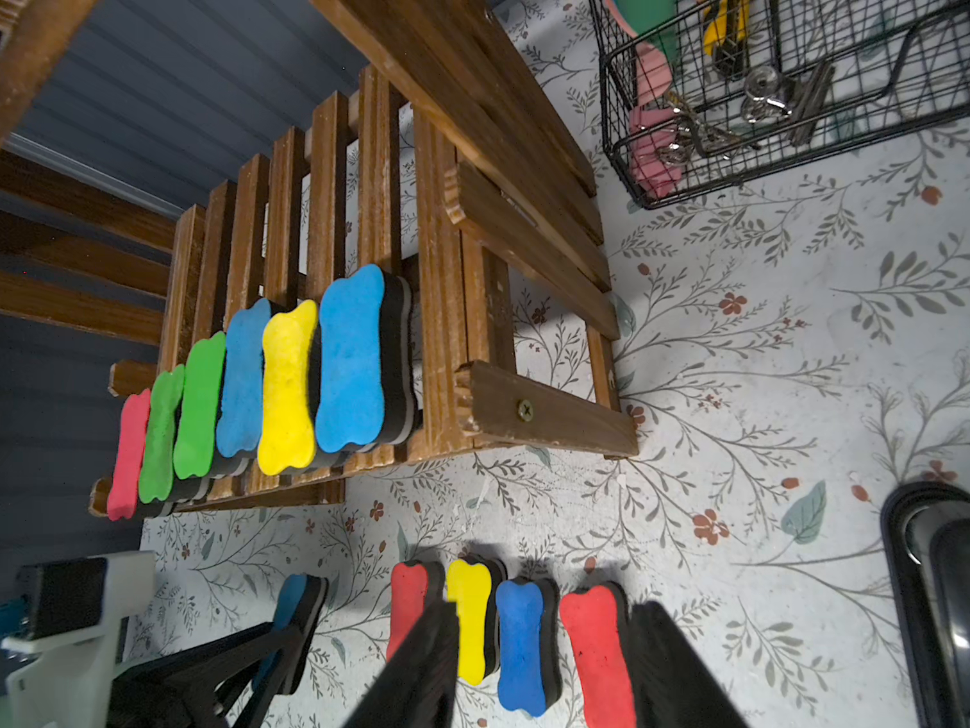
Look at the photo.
Q: Can you estimate how wide the blue eraser located at <530, 685> actually is? A rough figure will do.
A: Approx. 35mm
Q: Roughly how far is the red eraser located at <594, 610> from the blue eraser located at <530, 685> in the actual scene? A rough figure will do.
A: Approx. 63mm
Q: Give me the depth of the blue eraser located at <530, 685>. A rough figure will do.
A: Approx. 269mm
